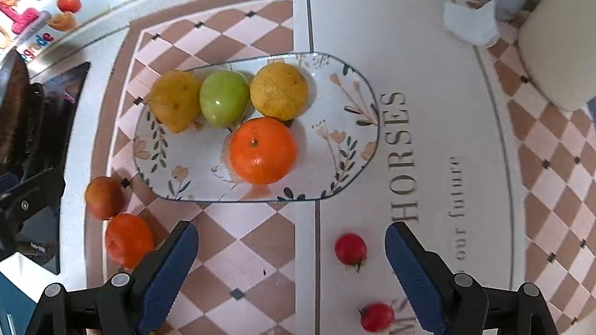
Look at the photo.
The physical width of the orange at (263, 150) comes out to 6.2 centimetres.
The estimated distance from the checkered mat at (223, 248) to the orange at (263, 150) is 12.0 centimetres.
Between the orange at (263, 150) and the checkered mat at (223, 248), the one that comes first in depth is the orange.
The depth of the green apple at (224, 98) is 25.2 centimetres.
